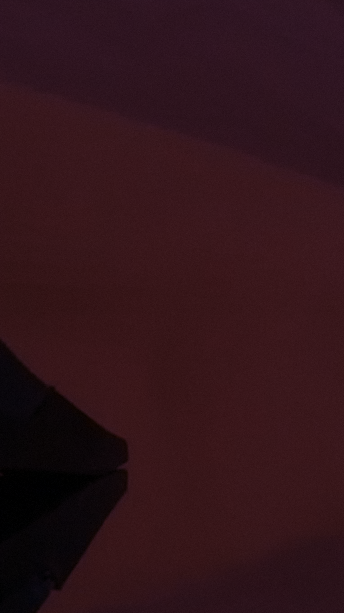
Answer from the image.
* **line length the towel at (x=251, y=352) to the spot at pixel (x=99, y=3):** 4.8 in
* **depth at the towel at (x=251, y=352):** 8.0 in
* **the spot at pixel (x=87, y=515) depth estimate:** 3.2 in
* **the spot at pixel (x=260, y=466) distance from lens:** 8.0 in
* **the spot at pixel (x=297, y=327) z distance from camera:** 8.5 in
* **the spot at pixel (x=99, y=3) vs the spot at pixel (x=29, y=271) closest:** the spot at pixel (x=29, y=271)
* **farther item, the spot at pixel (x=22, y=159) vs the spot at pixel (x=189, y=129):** the spot at pixel (x=189, y=129)
